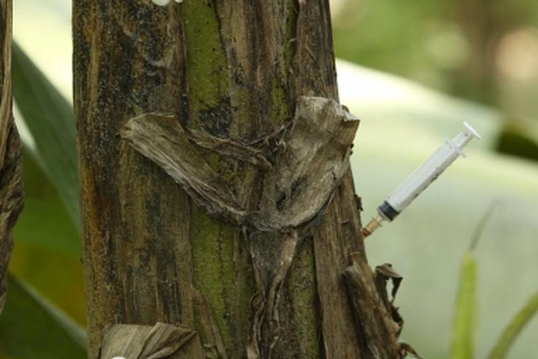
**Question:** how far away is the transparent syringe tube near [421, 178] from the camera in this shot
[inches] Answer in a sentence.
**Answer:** The camera sees the transparent syringe tube near [421, 178] at a depth of 46.1 inches.

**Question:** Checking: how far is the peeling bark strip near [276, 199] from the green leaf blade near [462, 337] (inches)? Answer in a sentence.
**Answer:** The real-world distance between the peeling bark strip near [276, 199] and the green leaf blade near [462, 337] is approximately 13.0 inches.

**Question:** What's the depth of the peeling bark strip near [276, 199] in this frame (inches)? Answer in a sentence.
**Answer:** Measured from the camera, the peeling bark strip near [276, 199] is 43.4 inches away.

